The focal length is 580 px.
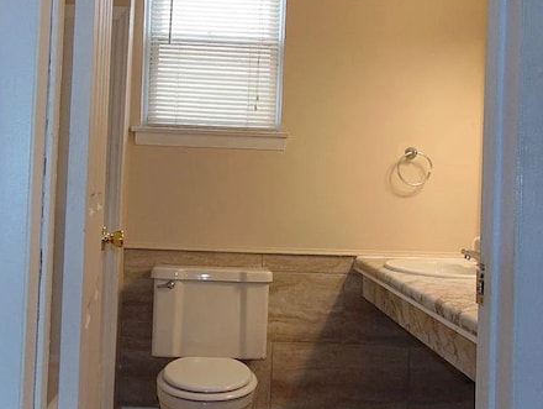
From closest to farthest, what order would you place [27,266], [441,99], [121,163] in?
[27,266]
[121,163]
[441,99]

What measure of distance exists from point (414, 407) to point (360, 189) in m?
0.97

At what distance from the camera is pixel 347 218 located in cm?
265

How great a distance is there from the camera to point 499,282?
2.88ft

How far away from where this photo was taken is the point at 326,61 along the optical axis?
8.64 feet

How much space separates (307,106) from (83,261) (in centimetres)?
182

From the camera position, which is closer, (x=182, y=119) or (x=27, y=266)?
(x=27, y=266)

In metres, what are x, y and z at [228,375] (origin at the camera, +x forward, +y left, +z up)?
(2.01, 0.15, -0.58)

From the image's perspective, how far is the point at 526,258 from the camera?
833 mm

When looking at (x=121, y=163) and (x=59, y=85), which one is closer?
(x=59, y=85)

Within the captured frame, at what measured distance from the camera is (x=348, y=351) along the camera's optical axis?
2.62 metres

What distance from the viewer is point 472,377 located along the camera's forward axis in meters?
1.63

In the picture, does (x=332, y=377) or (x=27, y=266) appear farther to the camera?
(x=332, y=377)

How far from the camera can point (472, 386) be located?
271 centimetres

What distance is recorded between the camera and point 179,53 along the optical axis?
2.61m

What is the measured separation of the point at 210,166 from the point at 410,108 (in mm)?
944

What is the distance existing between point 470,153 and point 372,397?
1.17m

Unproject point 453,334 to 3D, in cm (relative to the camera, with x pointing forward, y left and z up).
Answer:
(167, -50, -36)

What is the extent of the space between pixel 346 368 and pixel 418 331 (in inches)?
30.0

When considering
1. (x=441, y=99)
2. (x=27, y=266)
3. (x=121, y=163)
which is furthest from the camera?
(x=441, y=99)

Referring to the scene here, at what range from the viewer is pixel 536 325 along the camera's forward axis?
83 centimetres

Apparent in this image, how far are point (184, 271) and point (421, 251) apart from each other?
1.08 metres

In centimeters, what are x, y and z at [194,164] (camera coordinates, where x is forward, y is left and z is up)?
(258, 35, 18)
